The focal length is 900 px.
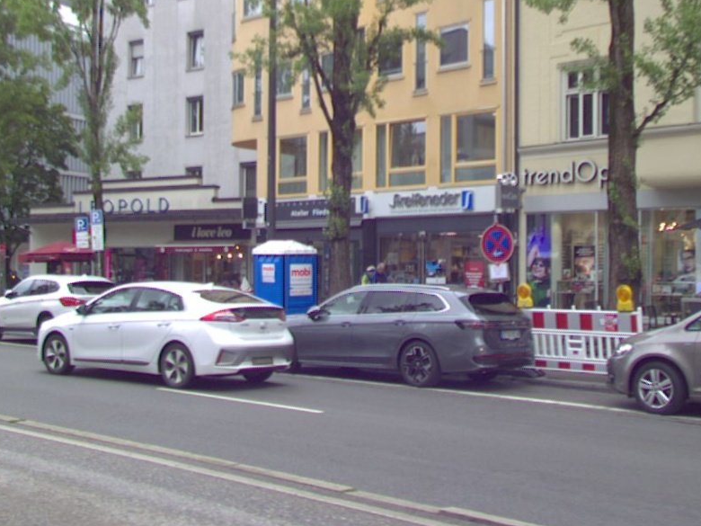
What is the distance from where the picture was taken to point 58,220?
4334 cm

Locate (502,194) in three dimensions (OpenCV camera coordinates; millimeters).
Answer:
(4042, -1771, 23966)

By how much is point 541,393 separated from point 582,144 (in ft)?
41.9

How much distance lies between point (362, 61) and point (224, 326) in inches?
438

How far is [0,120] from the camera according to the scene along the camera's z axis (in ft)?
110

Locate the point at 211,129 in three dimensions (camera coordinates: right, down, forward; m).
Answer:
(-6.74, -6.29, 43.04)

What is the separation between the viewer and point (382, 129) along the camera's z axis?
28.8m

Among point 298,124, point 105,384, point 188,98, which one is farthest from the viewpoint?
point 188,98

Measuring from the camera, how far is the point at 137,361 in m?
12.6

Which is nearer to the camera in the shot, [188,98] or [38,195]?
[188,98]

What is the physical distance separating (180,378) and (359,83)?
9.59m

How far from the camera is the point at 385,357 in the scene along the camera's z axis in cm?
1320

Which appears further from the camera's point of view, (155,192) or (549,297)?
(155,192)

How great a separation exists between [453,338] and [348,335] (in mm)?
1979

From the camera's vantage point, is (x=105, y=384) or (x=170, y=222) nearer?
(x=105, y=384)

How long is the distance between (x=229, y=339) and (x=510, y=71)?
16191 mm

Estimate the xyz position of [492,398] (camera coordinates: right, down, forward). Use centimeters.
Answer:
(186, 173, 1185)

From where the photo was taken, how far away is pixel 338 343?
13.9m

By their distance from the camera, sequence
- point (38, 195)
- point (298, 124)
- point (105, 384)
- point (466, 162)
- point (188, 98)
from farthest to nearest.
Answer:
1. point (38, 195)
2. point (188, 98)
3. point (298, 124)
4. point (466, 162)
5. point (105, 384)

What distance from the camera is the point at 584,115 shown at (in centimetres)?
2413

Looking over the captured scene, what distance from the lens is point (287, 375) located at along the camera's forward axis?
41.3ft

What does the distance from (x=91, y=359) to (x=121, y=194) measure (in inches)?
1170

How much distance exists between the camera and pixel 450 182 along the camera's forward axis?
26.5 metres
